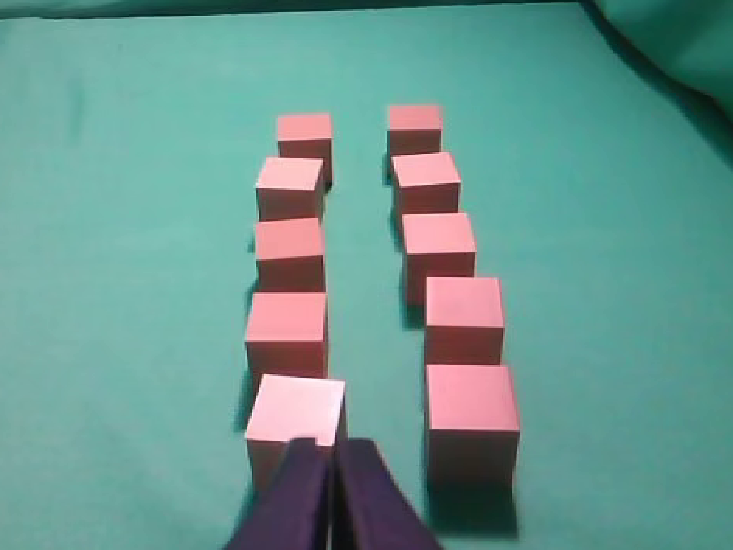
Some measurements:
Operator: How far is the green table at pixel column 34, row 387 from the spot at pixel column 205, row 92, in inches?
Robot: 10.3
Operator: I need to know if the green table at pixel column 34, row 387 is closer than 24 in to the camera.
Robot: yes
Operator: how far away is the spot at pixel column 699, row 359 from the camera in this shot
(in inches)
Robot: 12.0
Operator: Give the 3D distance separating the spot at pixel column 30, row 118 and the spot at pixel column 699, row 359. (in inches)
Robot: 15.9
Operator: Camera-to-spot at pixel column 168, row 128 range, in inches?
Robot: 18.0
Operator: Work out how far the spot at pixel column 30, row 118 is from the camera's viewpoint. (in inches)
Robot: 18.6
